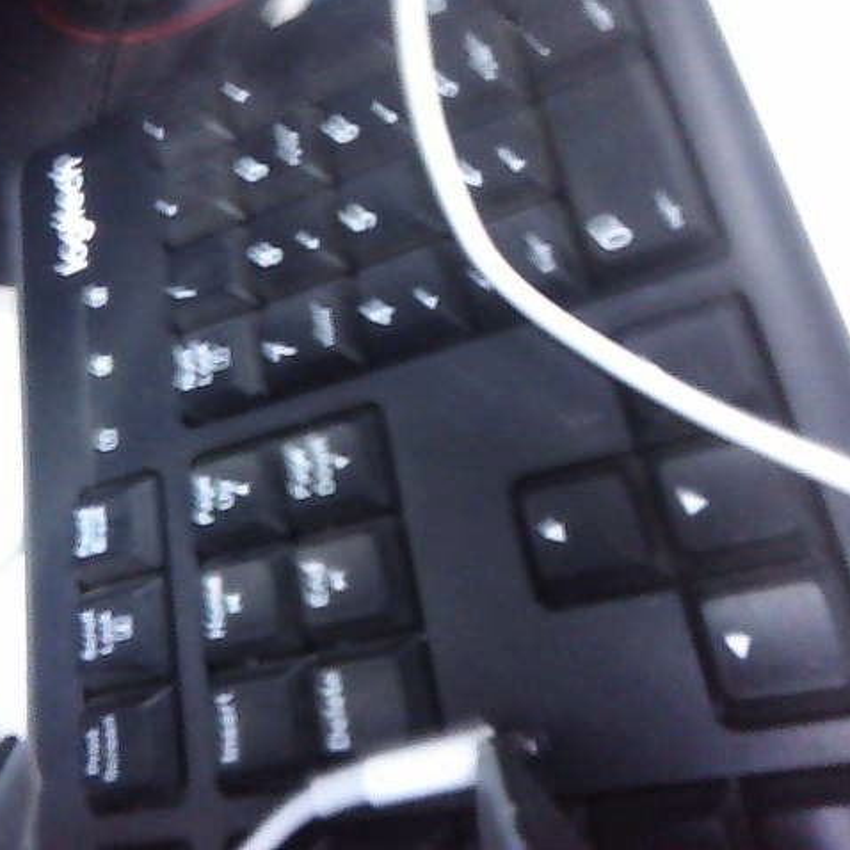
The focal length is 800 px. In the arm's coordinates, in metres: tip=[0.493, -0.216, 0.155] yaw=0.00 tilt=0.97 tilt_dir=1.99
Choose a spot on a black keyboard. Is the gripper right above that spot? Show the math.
Black keyboard: at (456, 457)
Where the gripper would land: (373, 745)
Error right in the picture ~ 0.014 m
Error up in the picture ~ 0.043 m
Picture right, in the arm's axes = (cos(yaw), sin(yaw)) = (cos(0.00), sin(0.00)) = (1.000, 0.000)
Picture up, in the arm's axes = (-sin(yaw), cos(yaw)) = (0.000, 1.000)
Move = error right * picture right + error up * picture up = 0.014 * (1.000, 0.000) + 0.043 * (0.000, 1.000) = (0.014, 0.043) m
Goal = tip + move = (0.493, -0.216) + (0.014, 0.043) = (0.507, -0.173) m
Distance to move = sqrt(0.014**2 + 0.043**2) = 0.045 m
Lined up (within 0.02 m)? 0.045 >= 0.02, so no
